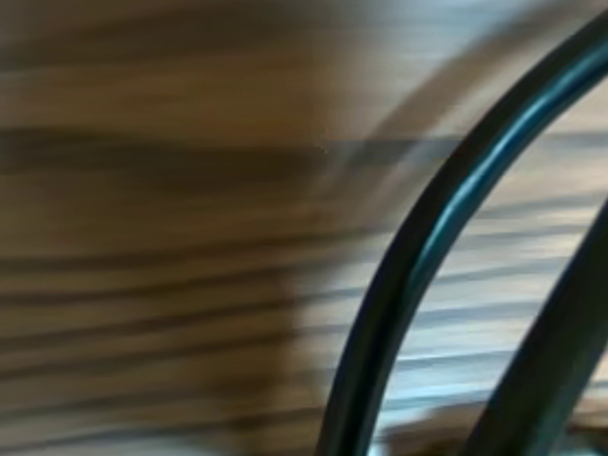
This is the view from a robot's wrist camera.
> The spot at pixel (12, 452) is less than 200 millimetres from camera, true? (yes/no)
yes
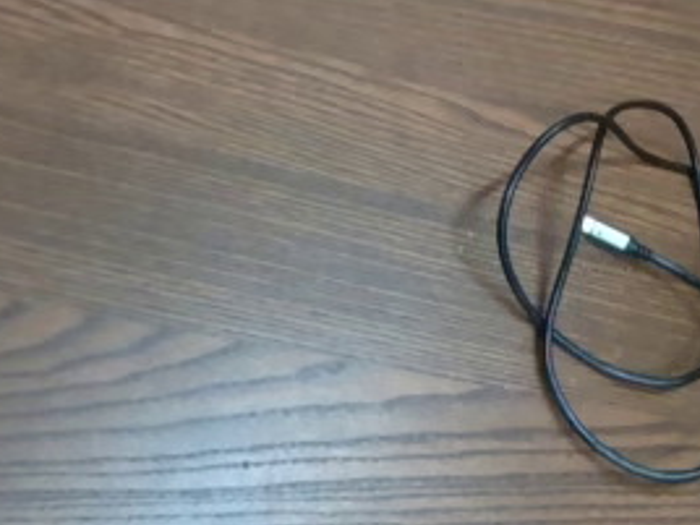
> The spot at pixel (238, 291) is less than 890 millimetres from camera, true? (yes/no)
yes
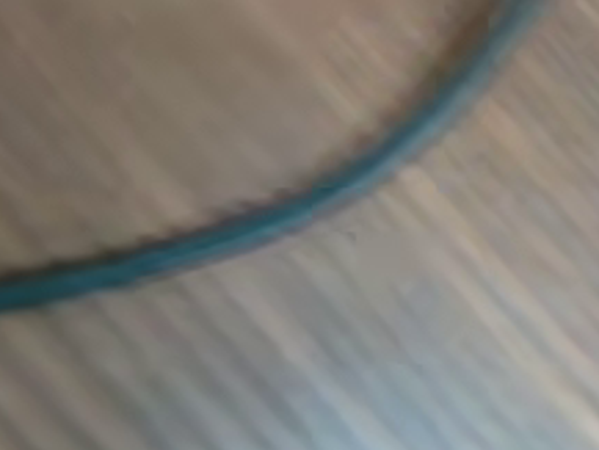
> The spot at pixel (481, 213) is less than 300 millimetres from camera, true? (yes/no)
yes
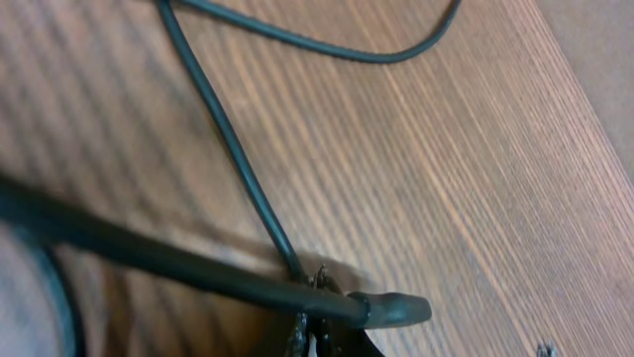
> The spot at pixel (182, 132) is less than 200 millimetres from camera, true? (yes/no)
yes
